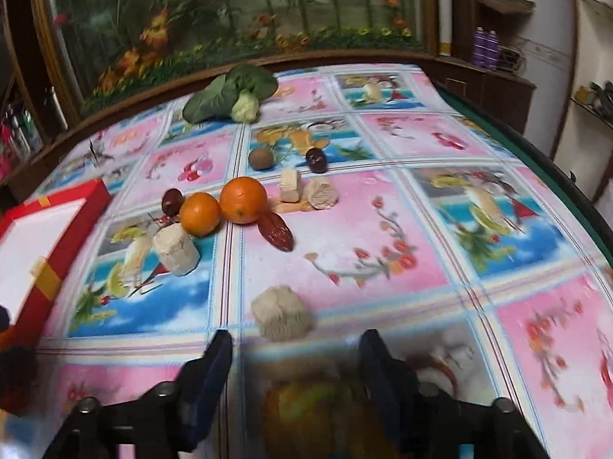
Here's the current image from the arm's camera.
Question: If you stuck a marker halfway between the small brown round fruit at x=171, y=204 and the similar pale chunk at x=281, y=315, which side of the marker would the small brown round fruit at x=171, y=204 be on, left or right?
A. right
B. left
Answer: B.

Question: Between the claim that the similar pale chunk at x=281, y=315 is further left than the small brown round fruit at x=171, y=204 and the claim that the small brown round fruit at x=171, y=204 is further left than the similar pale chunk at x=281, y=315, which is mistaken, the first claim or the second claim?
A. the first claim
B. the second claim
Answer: A.

